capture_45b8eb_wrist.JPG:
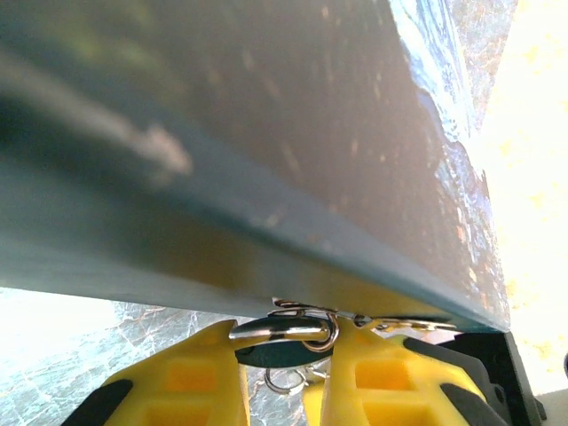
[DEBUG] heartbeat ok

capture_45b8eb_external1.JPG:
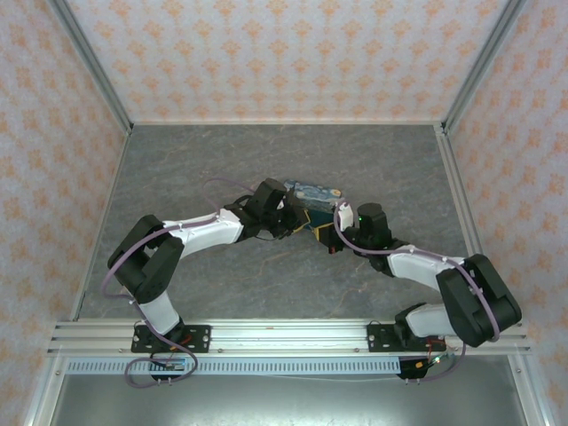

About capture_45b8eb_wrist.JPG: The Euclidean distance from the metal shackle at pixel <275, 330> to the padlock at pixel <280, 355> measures 0.6 cm.
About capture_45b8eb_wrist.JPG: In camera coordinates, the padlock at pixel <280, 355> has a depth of 7.7 cm.
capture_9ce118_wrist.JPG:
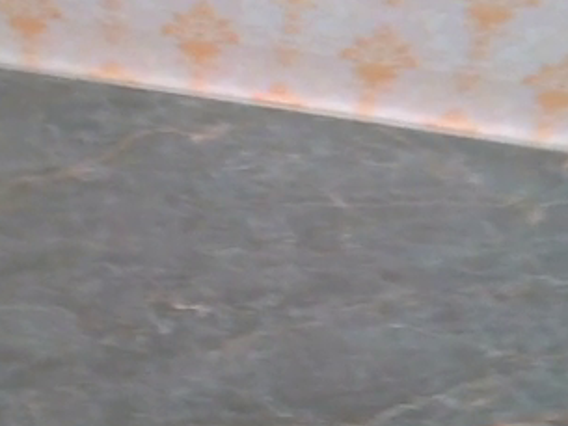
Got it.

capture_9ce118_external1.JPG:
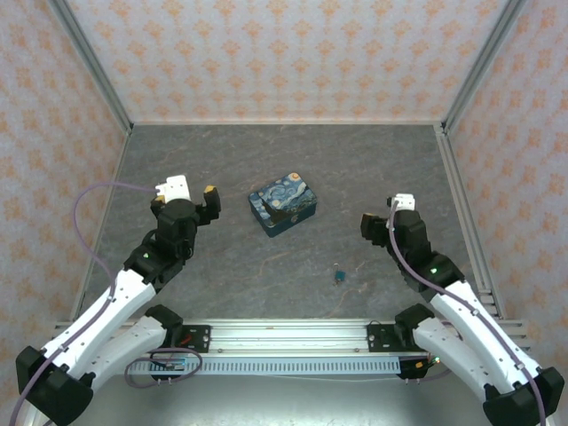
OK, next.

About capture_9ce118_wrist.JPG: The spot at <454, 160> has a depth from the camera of 56.2 cm.
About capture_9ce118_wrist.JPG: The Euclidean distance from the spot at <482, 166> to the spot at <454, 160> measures 2.1 cm.
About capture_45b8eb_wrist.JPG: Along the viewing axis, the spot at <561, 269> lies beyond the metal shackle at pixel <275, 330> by 41.7 cm.
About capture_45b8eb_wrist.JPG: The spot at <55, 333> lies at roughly 13.0 cm from the camera.
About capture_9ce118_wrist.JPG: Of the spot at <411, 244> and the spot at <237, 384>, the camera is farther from the spot at <411, 244>.
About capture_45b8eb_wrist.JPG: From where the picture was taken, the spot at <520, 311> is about 52.0 cm away.
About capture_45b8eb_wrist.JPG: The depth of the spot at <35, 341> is 12.5 cm.
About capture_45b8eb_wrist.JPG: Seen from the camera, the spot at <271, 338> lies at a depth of 7.7 cm.
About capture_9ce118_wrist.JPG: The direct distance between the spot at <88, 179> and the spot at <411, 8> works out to 26.8 cm.
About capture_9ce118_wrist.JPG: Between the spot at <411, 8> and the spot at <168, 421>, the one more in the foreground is the spot at <168, 421>.
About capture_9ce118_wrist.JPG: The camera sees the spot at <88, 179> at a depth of 49.1 cm.
